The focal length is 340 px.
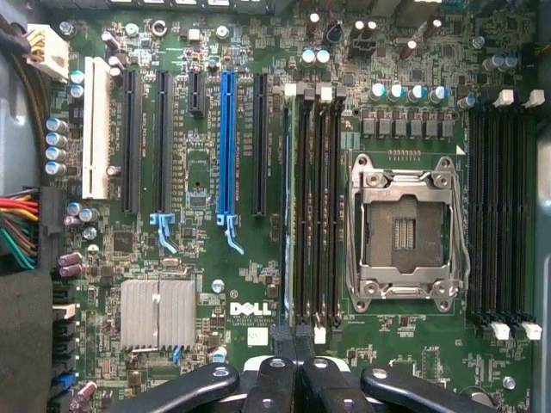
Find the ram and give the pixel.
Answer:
[292, 216]

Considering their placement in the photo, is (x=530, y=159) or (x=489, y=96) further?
(x=530, y=159)

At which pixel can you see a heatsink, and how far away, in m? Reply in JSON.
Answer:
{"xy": [157, 313], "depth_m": 0.213}

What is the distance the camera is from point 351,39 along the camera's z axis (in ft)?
0.738

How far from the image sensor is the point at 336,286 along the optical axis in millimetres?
221

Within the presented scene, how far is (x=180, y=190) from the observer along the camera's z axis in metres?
0.222

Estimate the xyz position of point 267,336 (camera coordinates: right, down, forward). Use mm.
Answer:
(-5, 83, 223)

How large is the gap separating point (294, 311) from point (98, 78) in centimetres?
19.1

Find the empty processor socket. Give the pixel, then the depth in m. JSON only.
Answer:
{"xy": [405, 229], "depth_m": 0.224}

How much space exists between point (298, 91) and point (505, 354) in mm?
226

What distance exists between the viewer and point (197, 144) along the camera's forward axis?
0.222 m

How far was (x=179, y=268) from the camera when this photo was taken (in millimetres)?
221

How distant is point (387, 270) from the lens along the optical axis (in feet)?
0.726

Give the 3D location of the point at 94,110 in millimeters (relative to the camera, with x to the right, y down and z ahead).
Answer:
(-111, -61, 206)

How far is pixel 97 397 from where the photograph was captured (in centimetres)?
21.9

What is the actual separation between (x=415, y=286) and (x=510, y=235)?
7.5cm

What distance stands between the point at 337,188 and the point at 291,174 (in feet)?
0.141

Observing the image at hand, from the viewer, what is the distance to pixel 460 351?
228mm
